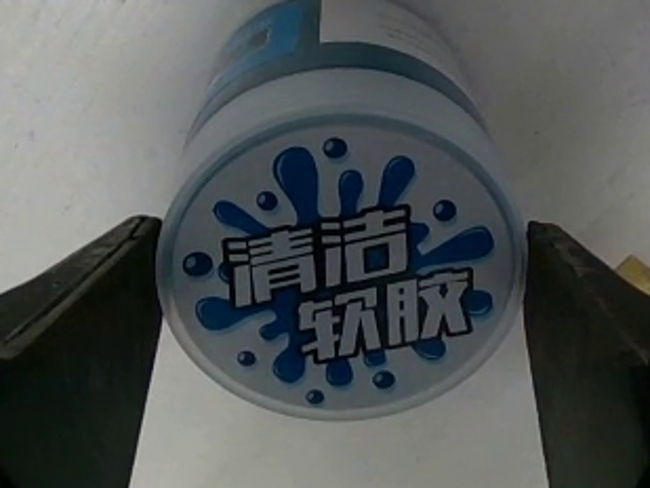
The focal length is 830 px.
Query: Depth estimate for the spot at 404,444, please.
Result: approximately 260 mm
Query: Please identify which of the spot at 74,91 and the spot at 457,163 is nearest the camera.
Result: the spot at 457,163
Query: What's the range from the camera to the spot at 123,415?
Result: approximately 127 mm
Query: Where along the depth axis is the spot at 417,85, counting from the camera?
Result: approximately 141 mm
Query: How far from the spot at 404,200 is the spot at 457,163?
Result: approximately 11 mm
Query: If you stretched a string from the spot at 74,91 straight to the spot at 123,415, how long would it be?
Result: approximately 98 mm
Query: Which is closest to the camera between the spot at 465,411 and the spot at 404,200?
Result: the spot at 404,200
